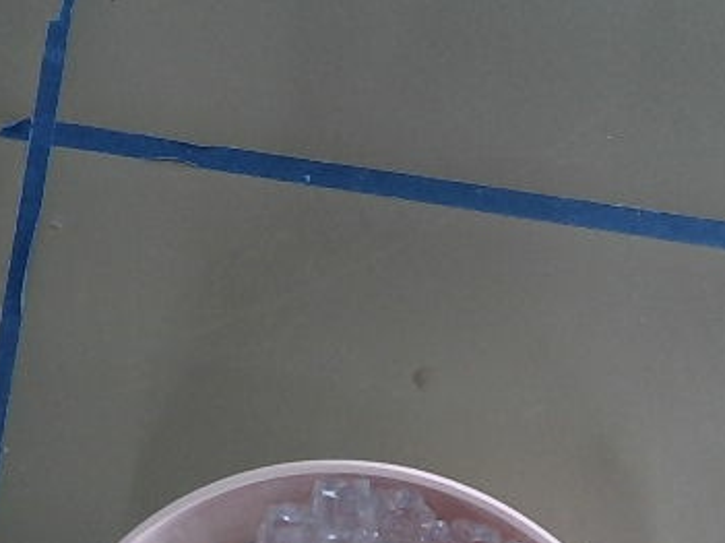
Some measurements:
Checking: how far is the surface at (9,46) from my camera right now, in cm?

Around 40.2 centimetres.

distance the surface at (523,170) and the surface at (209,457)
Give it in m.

Around 0.169 metres.

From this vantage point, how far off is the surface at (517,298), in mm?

Around 366 millimetres.

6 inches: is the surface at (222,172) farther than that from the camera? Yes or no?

Yes.

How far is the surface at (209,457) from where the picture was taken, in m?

Around 0.383 metres.

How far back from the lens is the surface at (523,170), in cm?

Around 36.7 centimetres.

